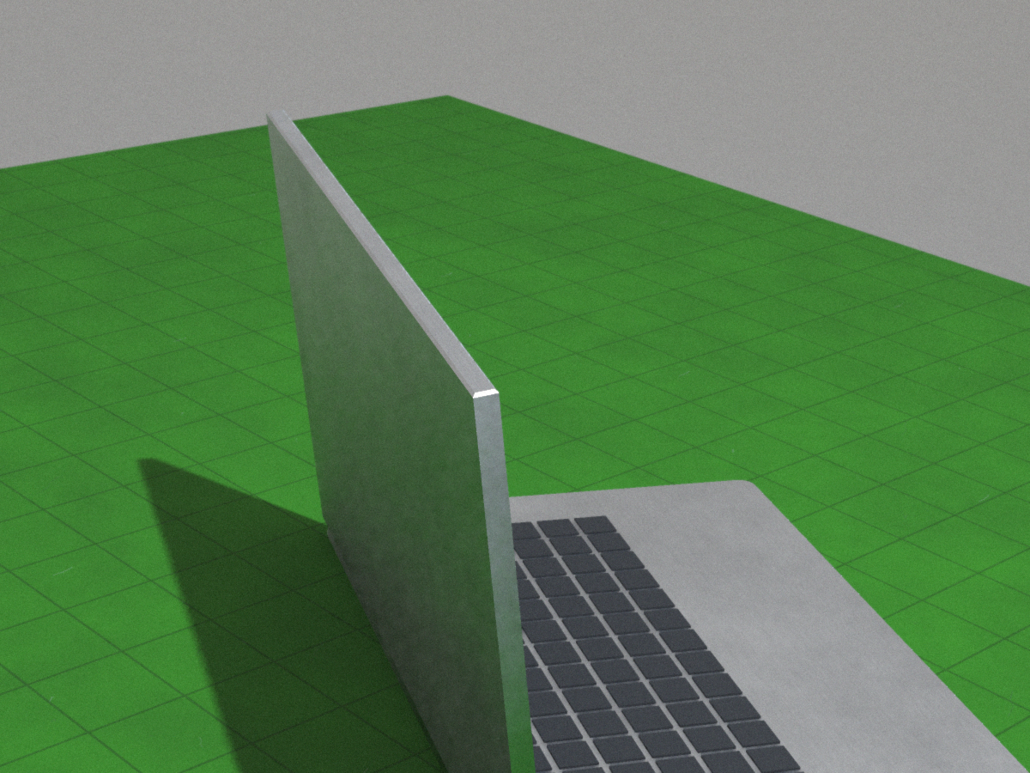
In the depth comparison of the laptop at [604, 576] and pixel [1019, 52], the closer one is the laptop at [604, 576].
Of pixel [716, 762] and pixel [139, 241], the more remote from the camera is pixel [139, 241].
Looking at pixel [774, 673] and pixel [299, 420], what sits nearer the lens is pixel [774, 673].
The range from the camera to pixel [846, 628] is 89 centimetres.
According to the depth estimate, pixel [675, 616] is 89 centimetres from the camera.
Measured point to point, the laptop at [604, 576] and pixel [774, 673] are 10 centimetres apart.
